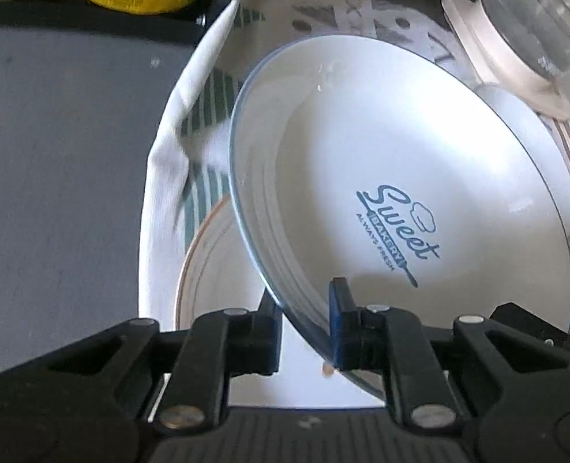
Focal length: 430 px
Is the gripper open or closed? The gripper's jaws are slightly apart, with the rim of a white dish between them.
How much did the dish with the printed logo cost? The photo doesn't show its price, so I can't tell.
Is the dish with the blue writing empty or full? It is empty.
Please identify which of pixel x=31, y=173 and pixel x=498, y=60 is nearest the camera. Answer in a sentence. That would be pixel x=31, y=173.
